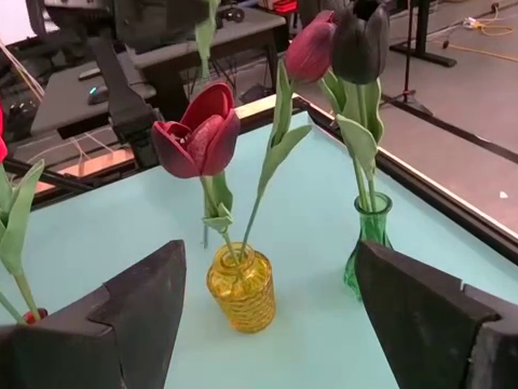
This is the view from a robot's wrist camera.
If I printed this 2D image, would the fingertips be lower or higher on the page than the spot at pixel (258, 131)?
lower
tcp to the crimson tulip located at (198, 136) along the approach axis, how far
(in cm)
7.2 cm
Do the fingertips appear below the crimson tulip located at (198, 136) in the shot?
yes
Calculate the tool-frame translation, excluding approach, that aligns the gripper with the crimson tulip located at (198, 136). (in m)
0.033 m left / 0.022 m up
